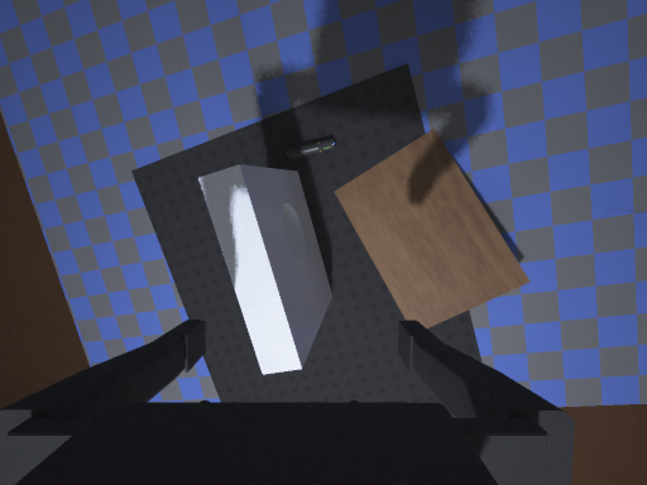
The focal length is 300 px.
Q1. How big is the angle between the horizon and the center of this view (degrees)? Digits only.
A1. 75

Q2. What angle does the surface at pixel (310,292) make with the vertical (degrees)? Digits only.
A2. 0

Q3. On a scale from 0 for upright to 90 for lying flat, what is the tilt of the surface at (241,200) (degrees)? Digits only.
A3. 89

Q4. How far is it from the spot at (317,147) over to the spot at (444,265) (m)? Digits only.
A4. 0.154

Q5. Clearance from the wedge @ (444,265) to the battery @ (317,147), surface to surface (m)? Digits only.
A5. 0.033

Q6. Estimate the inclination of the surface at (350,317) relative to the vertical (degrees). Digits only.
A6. 90

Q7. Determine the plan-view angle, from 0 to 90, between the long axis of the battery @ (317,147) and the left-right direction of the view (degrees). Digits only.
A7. 12

